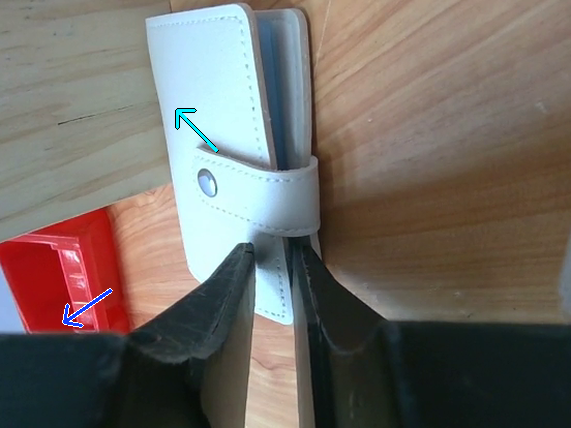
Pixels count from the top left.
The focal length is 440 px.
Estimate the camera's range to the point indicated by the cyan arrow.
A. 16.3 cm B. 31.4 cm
A
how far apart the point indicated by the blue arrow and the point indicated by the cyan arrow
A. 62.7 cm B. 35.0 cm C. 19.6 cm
B
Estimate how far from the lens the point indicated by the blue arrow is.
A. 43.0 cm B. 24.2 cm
A
